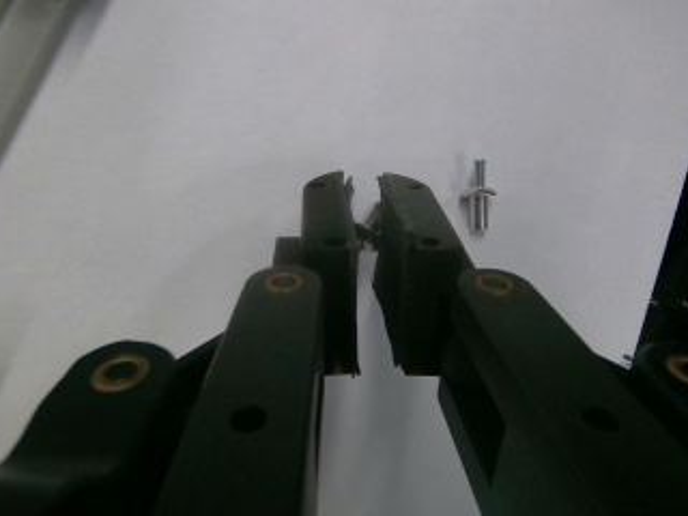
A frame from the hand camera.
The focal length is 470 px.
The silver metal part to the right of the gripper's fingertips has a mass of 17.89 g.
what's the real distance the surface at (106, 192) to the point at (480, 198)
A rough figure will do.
Roughly 10 cm.
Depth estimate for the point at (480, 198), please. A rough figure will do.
Roughly 13 cm.
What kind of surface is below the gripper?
A plain white surface
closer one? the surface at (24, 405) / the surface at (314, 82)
The surface at (24, 405).
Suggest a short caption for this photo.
Black gripper beside a small metal part
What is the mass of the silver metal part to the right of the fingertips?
The silver metal part has a mass of 17.89 g.
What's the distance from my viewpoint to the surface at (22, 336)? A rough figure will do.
Roughly 11 cm.
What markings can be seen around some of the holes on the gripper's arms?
Some of the holes have brass-coloured rings around them.
